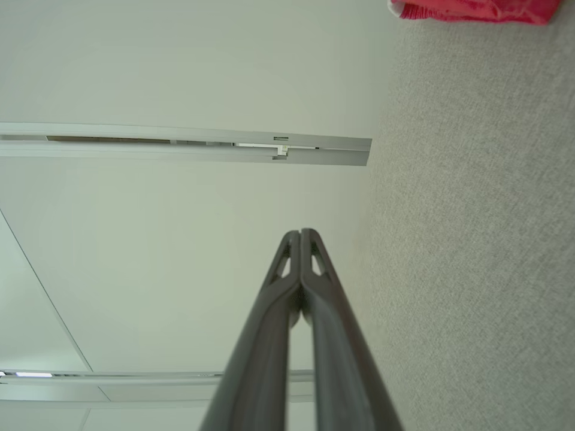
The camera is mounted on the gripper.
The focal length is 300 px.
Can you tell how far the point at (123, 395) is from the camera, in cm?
146.5 centimeters
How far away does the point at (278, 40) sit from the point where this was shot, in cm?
59.3 centimeters
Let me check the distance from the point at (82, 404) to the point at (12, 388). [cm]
34.1 centimeters
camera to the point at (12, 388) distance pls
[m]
1.431 meters
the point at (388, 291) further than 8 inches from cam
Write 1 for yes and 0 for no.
1
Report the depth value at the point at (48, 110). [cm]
66.7 centimeters
